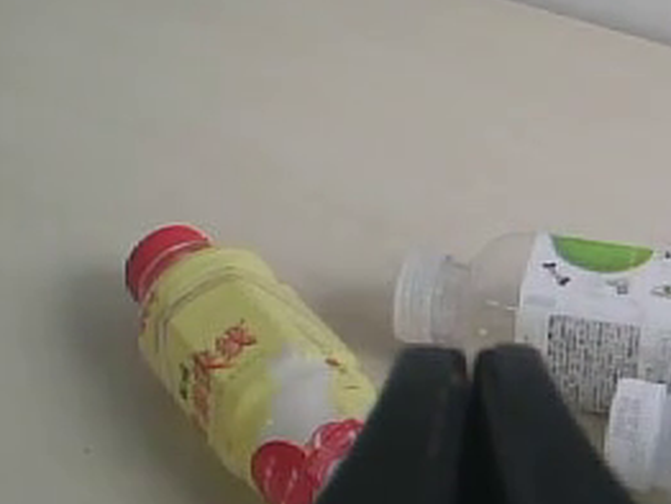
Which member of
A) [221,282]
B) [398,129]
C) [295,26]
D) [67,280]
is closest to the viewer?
[221,282]

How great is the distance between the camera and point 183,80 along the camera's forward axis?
806 millimetres

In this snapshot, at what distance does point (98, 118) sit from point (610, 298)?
375mm

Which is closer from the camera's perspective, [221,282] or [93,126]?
[221,282]

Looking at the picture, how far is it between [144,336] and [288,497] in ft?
0.39

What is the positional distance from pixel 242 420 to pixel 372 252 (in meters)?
0.18

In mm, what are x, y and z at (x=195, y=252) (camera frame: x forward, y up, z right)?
(563, 1, -60)

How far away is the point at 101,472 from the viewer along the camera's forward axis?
21.52 inches

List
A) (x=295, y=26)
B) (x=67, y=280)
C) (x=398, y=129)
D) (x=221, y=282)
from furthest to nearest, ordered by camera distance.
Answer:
(x=295, y=26)
(x=398, y=129)
(x=67, y=280)
(x=221, y=282)

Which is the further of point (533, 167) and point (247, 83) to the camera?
point (247, 83)

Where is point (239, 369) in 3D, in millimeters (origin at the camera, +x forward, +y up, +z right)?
(505, -45, -36)

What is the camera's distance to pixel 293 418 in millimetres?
482

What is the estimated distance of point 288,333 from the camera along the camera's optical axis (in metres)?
0.51

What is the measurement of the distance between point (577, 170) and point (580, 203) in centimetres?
3.4

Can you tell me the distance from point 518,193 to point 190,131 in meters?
0.20

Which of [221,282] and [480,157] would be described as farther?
[480,157]

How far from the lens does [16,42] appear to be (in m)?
0.86

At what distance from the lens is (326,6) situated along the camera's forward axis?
2.913 feet

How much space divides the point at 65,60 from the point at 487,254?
380 mm

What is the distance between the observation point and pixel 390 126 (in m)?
0.76

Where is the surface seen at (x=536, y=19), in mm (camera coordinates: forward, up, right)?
(866, 162, 140)

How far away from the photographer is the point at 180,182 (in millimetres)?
715

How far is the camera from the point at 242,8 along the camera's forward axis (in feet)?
2.91
